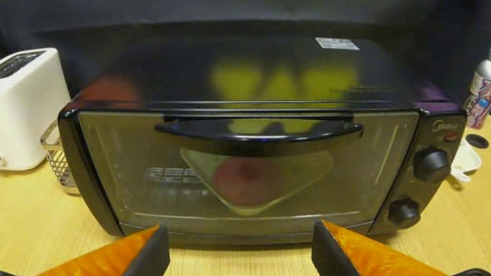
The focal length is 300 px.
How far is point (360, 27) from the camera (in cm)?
56.3
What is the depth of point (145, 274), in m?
0.106
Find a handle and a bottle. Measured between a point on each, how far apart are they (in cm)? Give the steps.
Handle: pixel (267, 137), depth ≈ 17.5 cm
Bottle: pixel (485, 82), depth ≈ 43.0 cm
Difference in the image plane ≈ 43.9 cm
Depth difference = 43.0 − 17.5 = 25.5 cm
Straight-line distance = √(difference in the image plane² + depth difference²) = √(43.9² + 25.5²) = 50.8 cm
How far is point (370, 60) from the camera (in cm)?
28.7
